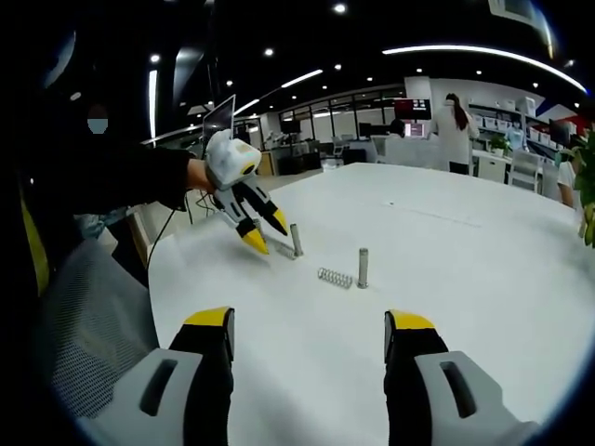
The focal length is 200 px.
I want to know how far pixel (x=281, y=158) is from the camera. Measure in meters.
4.877 m.
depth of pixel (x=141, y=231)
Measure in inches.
66.6 in.
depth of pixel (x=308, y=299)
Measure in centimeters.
25.0 cm.
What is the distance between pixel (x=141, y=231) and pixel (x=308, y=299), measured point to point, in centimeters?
238.1 cm.
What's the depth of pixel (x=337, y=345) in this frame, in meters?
0.180 m.
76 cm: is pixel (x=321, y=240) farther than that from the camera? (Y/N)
N.
